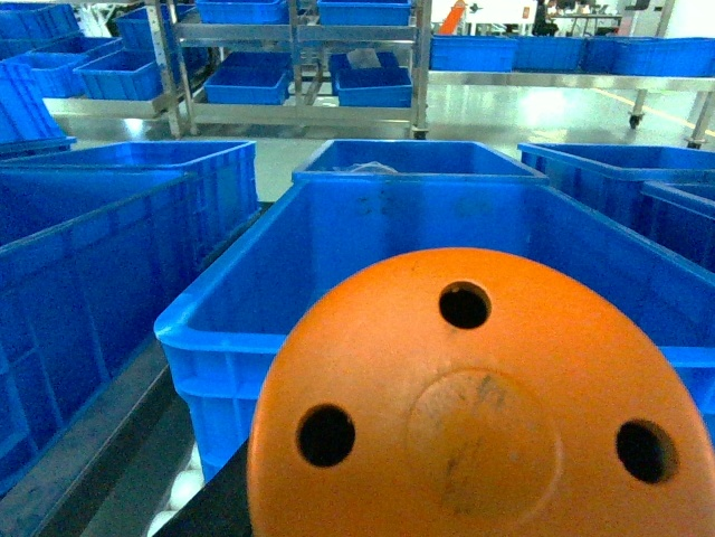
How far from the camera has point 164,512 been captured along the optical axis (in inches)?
12.34

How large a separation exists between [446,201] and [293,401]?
1.792 feet

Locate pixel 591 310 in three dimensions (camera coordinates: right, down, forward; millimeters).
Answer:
(38, 5, 75)

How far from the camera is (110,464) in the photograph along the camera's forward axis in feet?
1.099

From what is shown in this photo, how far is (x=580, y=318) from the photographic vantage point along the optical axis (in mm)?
74

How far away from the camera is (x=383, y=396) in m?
0.069

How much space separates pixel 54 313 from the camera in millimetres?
353

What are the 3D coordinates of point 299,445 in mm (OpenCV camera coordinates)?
(-10, 25, 68)

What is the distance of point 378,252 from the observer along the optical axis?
0.613 metres

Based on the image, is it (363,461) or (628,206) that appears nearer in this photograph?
(363,461)

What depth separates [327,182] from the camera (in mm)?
585

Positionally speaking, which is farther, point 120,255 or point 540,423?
point 120,255

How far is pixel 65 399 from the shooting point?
0.367 meters

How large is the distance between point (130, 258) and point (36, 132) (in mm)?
737

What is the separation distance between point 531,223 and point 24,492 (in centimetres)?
57.2

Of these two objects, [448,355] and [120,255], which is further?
[120,255]

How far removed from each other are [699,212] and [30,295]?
63.9 centimetres
